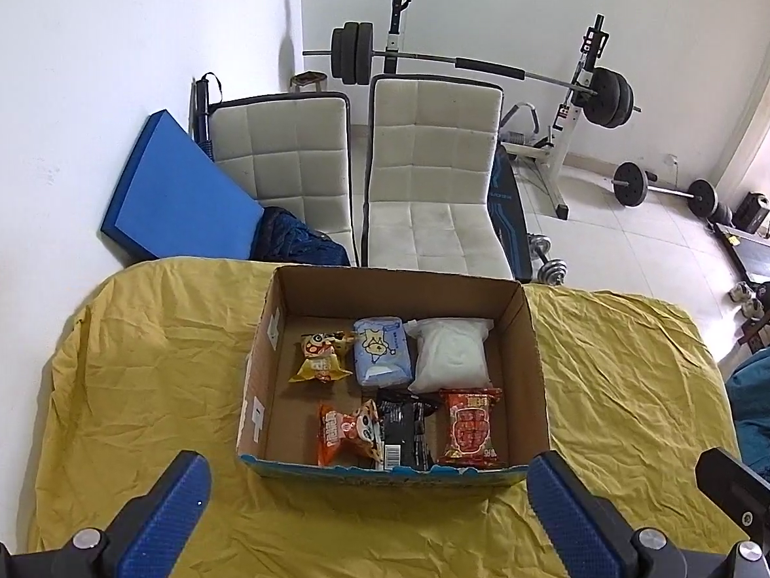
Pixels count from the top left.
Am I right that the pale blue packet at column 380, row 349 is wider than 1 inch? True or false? True.
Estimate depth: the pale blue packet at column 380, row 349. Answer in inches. 21.8
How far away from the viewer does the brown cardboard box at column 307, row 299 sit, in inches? 22.3
